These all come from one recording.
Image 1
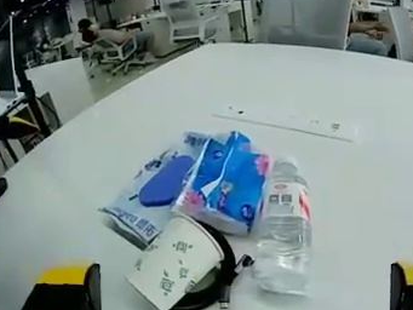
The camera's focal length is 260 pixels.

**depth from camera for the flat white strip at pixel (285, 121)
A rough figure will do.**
The camera is 49 centimeters from the flat white strip at pixel (285, 121).

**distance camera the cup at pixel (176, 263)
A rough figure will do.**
Roughly 21 centimeters from the viewpoint.

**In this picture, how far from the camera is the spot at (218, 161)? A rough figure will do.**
It's 37 centimeters away.

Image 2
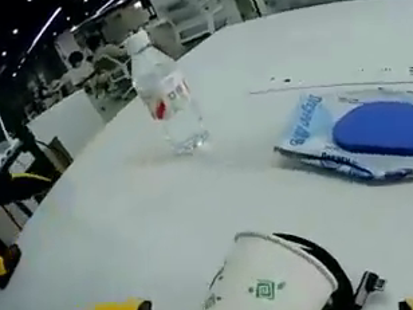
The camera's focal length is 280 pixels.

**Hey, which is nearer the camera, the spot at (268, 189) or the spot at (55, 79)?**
It's the spot at (268, 189).

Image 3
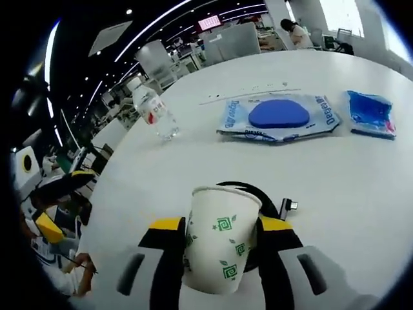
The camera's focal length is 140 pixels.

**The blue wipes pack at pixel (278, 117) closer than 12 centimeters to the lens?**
no

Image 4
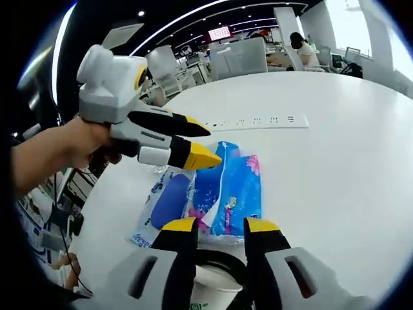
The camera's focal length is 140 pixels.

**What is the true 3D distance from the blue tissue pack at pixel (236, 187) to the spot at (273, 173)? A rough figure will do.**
Looks like 8 centimeters.

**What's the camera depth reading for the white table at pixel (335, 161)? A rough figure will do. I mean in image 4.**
18 centimeters.

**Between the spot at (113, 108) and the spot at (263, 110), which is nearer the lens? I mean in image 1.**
The spot at (263, 110), by the look of it.

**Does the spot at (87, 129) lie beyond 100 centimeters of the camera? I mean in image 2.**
yes

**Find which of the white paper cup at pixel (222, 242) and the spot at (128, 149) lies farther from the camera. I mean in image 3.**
The more distant is the spot at (128, 149).

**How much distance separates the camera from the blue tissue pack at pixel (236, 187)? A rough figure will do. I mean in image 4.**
It's about 17 centimeters away.

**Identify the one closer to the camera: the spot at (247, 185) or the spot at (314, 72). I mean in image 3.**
That's the spot at (247, 185).

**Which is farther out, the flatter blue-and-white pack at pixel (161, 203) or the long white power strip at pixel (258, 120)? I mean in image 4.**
I think the long white power strip.

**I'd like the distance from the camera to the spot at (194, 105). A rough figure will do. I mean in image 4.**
59 centimeters.

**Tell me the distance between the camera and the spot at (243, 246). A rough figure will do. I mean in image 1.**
Close to 29 centimeters.

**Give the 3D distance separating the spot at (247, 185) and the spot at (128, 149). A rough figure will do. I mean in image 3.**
Estimated: 48 centimeters.

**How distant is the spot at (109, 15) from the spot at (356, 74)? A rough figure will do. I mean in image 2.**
I get 585 centimeters.

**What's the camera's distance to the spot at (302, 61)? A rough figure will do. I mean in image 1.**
Estimated at 77 centimeters.

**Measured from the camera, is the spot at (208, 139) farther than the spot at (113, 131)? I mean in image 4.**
yes

